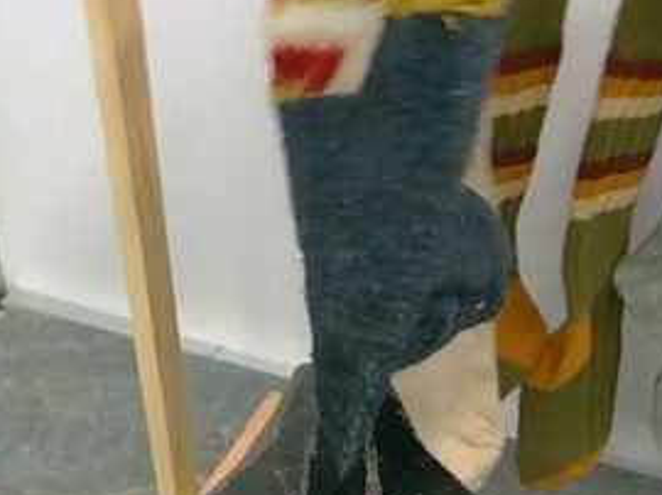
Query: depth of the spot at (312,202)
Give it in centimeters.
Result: approximately 11 centimeters
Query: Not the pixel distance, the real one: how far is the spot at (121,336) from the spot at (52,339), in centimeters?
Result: approximately 6 centimeters
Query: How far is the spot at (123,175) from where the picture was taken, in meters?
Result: approximately 0.43 meters
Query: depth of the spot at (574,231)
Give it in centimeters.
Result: approximately 44 centimeters
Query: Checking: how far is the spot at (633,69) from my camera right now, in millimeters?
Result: approximately 404 millimeters
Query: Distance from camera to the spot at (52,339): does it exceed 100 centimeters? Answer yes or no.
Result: no
